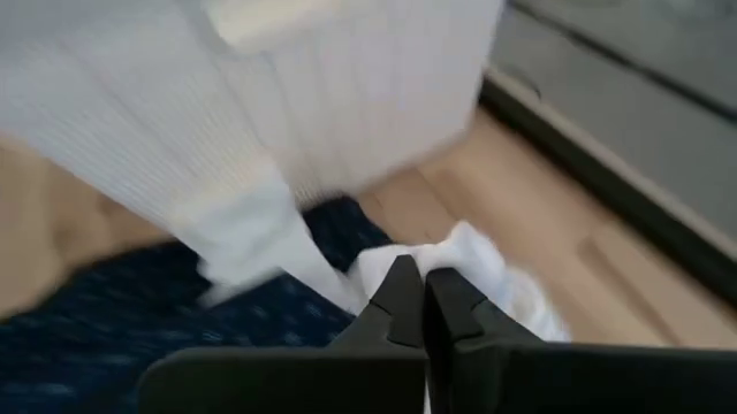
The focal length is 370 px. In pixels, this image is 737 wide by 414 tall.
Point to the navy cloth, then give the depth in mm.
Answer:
(139, 328), 207 mm

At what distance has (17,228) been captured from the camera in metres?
0.335

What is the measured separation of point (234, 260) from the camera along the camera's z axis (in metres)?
0.217

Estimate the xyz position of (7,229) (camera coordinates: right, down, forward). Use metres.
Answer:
(-0.332, 0.018, 0.336)

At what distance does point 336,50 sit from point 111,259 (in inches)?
7.73

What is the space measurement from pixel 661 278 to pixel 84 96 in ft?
1.097

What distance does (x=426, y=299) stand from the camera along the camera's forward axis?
0.275 ft

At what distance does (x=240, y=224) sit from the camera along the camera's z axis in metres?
0.221

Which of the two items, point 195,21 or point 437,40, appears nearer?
point 195,21

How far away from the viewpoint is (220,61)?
163 millimetres

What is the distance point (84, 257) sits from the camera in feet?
1.014

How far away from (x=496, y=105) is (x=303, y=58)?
8.41 inches

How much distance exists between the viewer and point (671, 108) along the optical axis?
12.41 inches

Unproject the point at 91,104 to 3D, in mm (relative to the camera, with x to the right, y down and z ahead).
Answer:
(-114, -43, 150)

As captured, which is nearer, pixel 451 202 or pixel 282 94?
pixel 282 94

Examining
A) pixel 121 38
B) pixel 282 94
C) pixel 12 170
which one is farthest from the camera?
pixel 12 170

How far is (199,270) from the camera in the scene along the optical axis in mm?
230

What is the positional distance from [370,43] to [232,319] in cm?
15.6
